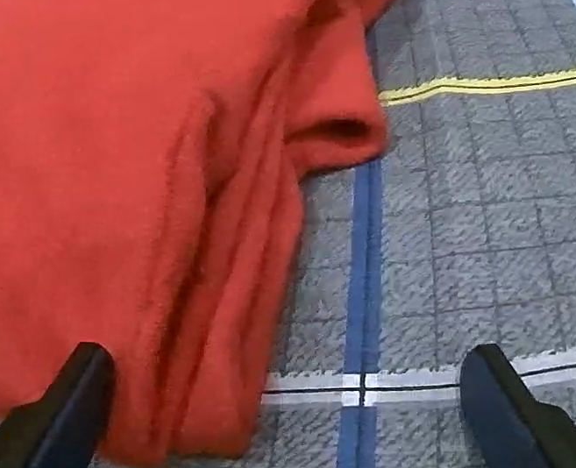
**Which is the closer of the two, the spot at x=285, y=459 or the garment near x=116, y=173?**
the spot at x=285, y=459

**camera distance: the spot at x=515, y=169 less than the spot at x=161, y=329? Answer yes or no.**
no

**Could you estimate how far the spot at x=461, y=348 is from the camera? Use m.**
0.127 meters

